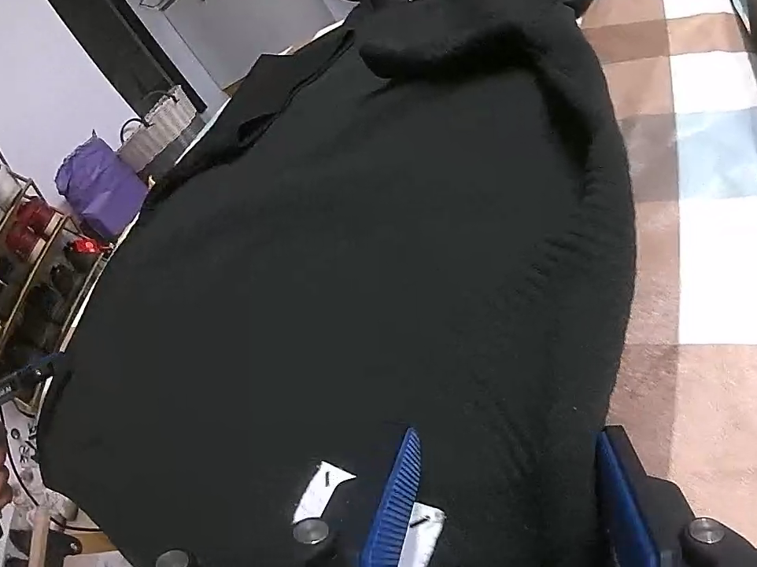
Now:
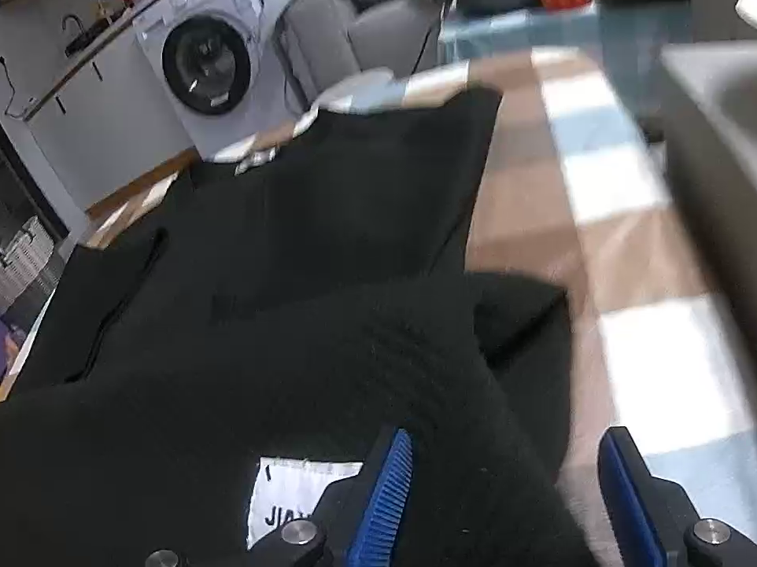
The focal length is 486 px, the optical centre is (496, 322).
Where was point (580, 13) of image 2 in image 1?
out of view
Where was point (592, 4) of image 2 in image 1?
out of view
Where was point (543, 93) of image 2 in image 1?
out of view
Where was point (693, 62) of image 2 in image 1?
out of view
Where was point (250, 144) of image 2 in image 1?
out of view
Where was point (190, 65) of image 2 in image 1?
out of view
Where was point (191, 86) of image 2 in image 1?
out of view
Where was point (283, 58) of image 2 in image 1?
out of view
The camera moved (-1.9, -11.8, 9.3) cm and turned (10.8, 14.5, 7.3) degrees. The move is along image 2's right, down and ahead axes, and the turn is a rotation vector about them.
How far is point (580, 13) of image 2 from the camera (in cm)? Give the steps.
Same point in image 1: out of view, so can't triangulate
Depth by eye ≈ 81.8 cm
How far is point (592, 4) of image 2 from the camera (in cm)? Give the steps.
Same point in image 1: out of view, so can't triangulate
Depth by eye ≈ 82.7 cm
